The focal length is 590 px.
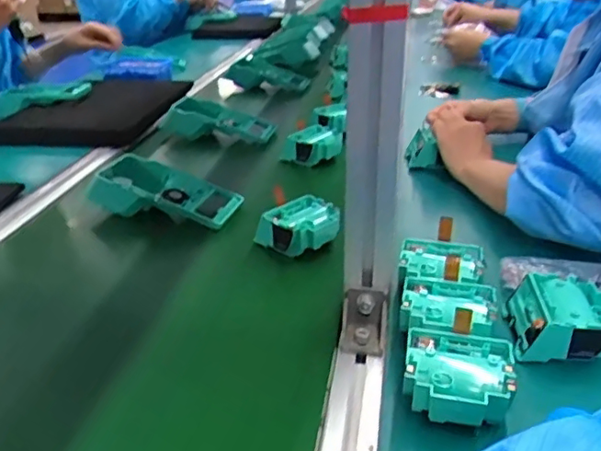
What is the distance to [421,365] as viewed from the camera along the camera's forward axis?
1.344ft

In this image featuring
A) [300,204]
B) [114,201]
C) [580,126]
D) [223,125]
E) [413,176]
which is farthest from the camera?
[223,125]

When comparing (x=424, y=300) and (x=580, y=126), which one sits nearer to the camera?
(x=424, y=300)

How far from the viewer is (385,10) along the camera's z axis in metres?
0.397

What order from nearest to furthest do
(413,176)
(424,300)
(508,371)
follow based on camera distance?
(508,371)
(424,300)
(413,176)

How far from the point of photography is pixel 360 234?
0.518 meters

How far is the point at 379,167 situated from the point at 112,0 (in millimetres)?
1917

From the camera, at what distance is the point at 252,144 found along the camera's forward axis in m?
1.009

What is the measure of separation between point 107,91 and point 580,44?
1069 millimetres

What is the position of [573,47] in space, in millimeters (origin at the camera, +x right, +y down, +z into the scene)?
(332, -216, 717)

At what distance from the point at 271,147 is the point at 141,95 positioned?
20.49 inches

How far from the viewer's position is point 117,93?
4.603ft

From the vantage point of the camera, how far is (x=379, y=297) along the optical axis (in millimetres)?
494

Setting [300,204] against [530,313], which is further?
[300,204]

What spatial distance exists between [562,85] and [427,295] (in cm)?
37.3

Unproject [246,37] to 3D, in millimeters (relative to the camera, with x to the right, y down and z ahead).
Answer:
(-170, -595, 1867)

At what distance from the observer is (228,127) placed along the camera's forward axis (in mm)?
1014

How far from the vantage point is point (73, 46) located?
4.433ft

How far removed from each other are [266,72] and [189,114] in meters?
0.375

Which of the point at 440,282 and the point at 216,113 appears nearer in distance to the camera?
the point at 440,282

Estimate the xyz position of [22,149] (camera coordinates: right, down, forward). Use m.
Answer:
(-0.456, -0.124, 0.968)

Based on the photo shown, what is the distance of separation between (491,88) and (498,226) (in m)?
0.719

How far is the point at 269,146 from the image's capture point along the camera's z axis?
1.018 meters
